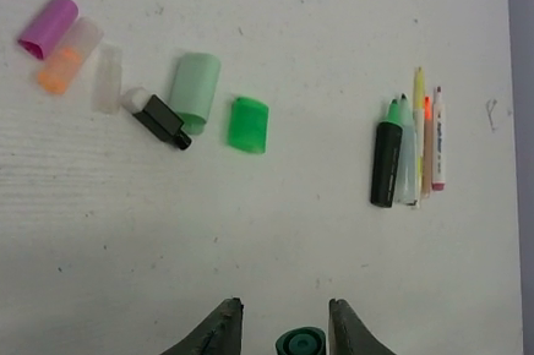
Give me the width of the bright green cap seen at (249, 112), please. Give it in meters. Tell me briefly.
It measures about 0.023 metres.

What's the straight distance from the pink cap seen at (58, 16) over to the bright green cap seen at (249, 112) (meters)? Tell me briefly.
About 0.116 metres apart.

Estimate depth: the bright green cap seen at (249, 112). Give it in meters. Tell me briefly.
I'd estimate 0.301 metres.

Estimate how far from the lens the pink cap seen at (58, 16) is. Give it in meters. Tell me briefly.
About 0.217 metres.

